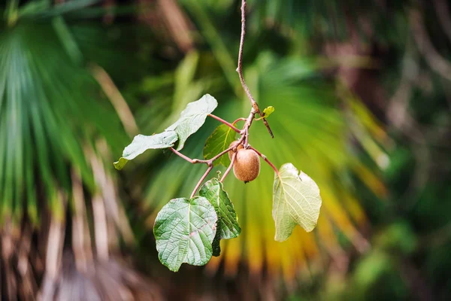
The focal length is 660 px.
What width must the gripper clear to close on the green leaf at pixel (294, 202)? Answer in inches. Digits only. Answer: 2.7
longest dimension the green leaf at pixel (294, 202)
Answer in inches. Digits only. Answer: 4.1
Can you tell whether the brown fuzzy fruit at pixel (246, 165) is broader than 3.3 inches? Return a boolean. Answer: False
